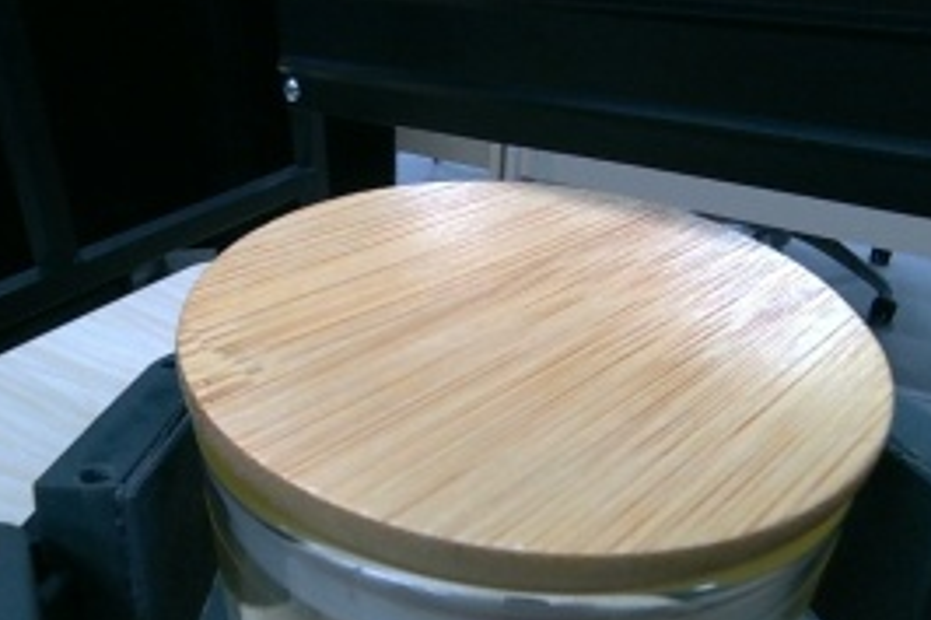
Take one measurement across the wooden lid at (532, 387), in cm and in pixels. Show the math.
Real size ≈ 6.7 cm
Edge pixels: (181, 346), (886, 429)
Size in pixels = sqrt((886 - 181)^2 + (429 - 346)^2) = 710 px
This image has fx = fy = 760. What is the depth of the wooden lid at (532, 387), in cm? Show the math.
Depth = focal length * real size / size in pixels = 760 * 6.7 / 710 = 7.2 cm
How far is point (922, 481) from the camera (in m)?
0.071
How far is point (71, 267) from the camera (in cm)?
23.8
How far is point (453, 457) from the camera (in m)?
0.063
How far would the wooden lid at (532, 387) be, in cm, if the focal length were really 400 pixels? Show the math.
Depth = focal length * real size / size in pixels = 400 * 6.7 / 710 = 3.8 cm
